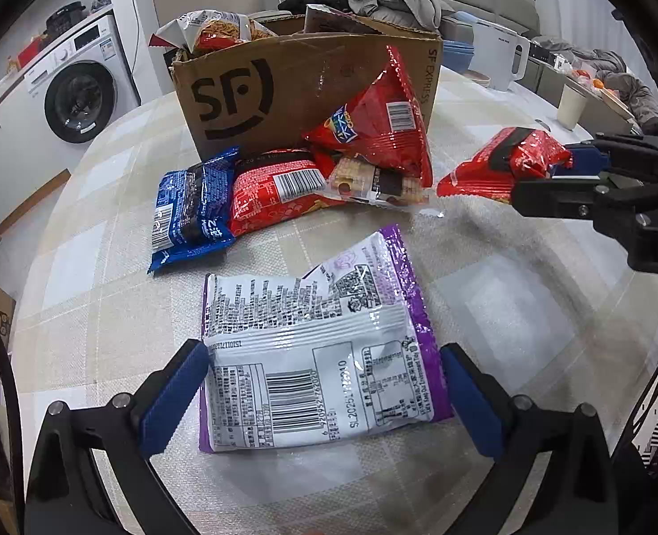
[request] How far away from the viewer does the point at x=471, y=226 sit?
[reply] I'd say 15.6 centimeters.
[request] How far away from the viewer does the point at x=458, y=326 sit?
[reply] I'd say 12.2 centimeters.
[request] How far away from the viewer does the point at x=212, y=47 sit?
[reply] I'd say 13.1 centimeters.
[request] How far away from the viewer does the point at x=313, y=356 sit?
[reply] I'd say 11.3 centimeters.
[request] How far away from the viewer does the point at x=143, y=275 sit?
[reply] I'd say 15.4 centimeters.
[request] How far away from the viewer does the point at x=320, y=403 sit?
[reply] I'd say 10.5 centimeters.
